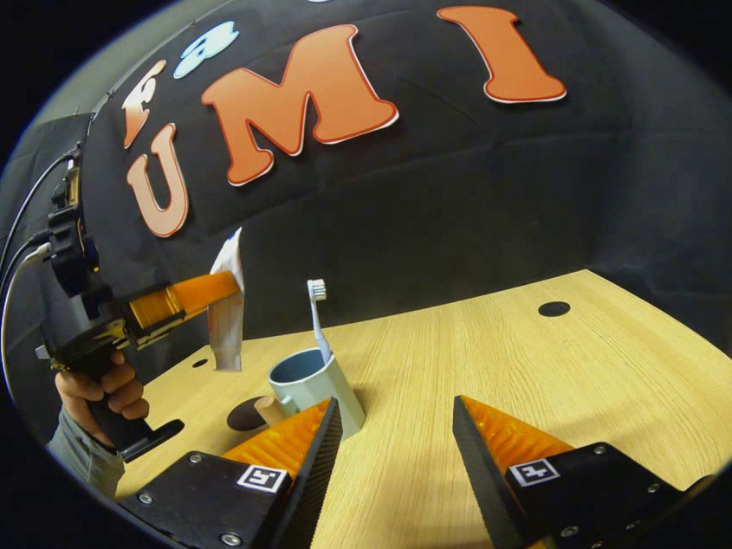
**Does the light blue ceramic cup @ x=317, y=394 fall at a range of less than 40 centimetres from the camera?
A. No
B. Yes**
B

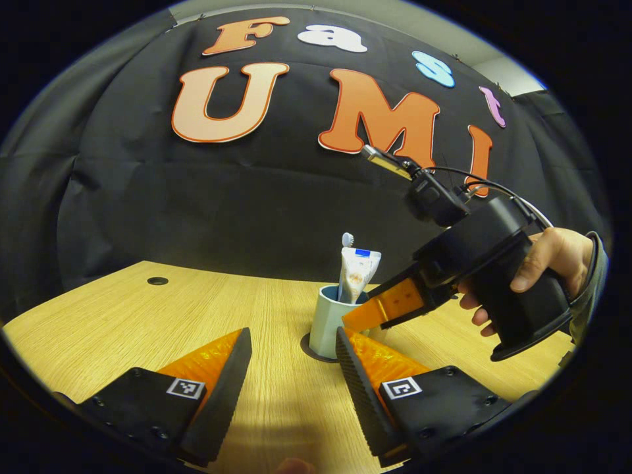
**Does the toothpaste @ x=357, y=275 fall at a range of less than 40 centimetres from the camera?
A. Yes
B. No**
A

